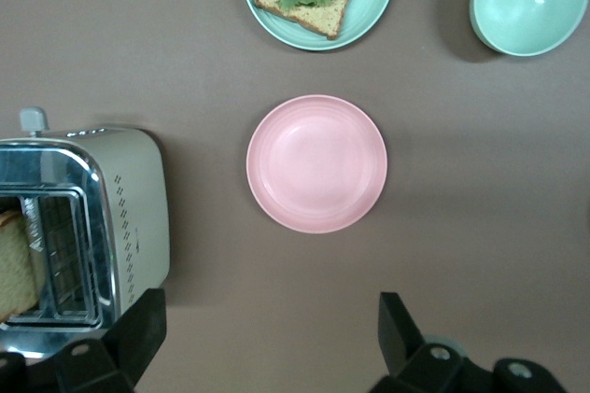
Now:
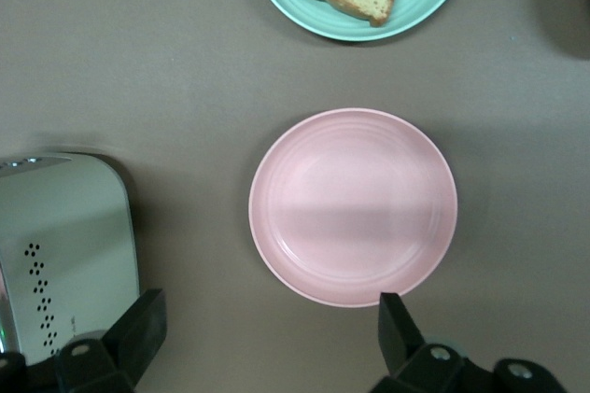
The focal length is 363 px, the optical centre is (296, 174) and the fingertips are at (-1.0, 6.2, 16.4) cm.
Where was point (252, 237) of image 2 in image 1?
[249, 186]
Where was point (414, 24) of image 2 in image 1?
[356, 38]
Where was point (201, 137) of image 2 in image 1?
[212, 116]
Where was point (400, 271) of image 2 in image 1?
[350, 209]
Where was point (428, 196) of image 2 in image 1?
[369, 157]
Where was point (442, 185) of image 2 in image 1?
[378, 150]
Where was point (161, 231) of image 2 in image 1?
[184, 184]
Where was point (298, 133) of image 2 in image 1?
[279, 112]
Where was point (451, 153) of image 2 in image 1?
[383, 127]
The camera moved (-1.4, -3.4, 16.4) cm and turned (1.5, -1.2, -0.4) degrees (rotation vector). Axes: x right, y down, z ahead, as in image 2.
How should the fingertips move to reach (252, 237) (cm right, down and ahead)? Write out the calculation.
Same point in image 1: (249, 186)
Lens distortion: small
Without the rotation = (249, 186) rotated by (-1.5, 1.2, 0.4) degrees = (257, 195)
Disparity in y = 195 − 237 = -42 px
Pixels from centre = 195 − 174 = 21 px
Depth = (focal length × move down − pixels from centre × move ahead) / disparity = (363 × (-3.4) − 21 × 16.4) / (-42) = (-1234.2 − 344.4) / (-42) = -1578.6 / (-42) = 37.6 cm
Right of the camera = (x − centre x) × depth / focal length = (252 − 296) × 37.6 / 363 = -4.6 cm
Down from the camera = (y − centre y) × depth / focal length = (237 − 174) × 37.6 / 363 = 6.5 cm
From the fingertips = (right, down, depth) − fingertips = (-4.6, 6.5, 37.6) − (-1.0, 6.2, 16.4) = (-3.6, 0.3, 21.2) cm
Between the fingers? no
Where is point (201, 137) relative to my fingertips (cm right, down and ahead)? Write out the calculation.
Same point in image 1: (212, 116)
Lens distortion: small
Without the rotation = (212, 116) rotated by (-1.5, 1.2, 0.4) degrees = (221, 125)
Disparity in x = 221 − 201 = 20 px
Pixels from centre = 221 − 296 = -75 px
Depth = (focal length × move right − pixels from centre × move ahead) / disparity = (363 × (-1.4) − (-75) × 16.4) / 20 = (-508.2 − (-1230)) / 20 = 721.8 / 20 = 36.1 cm
Right of the camera = (x − centre x) × depth / focal length = (201 − 296) × 36.1 / 363 = -9.4 cm
Down from the camera = (y − centre y) × depth / focal length = (137 − 174) × 36.1 / 363 = -3.7 cm
From the fingertips = (right, down, depth) − fingertips = (-9.4, -3.7, 36.1) − (-1.0, 6.2, 16.4) = (-8.4, -9.9, 19.7) cm
Between the fingers? no
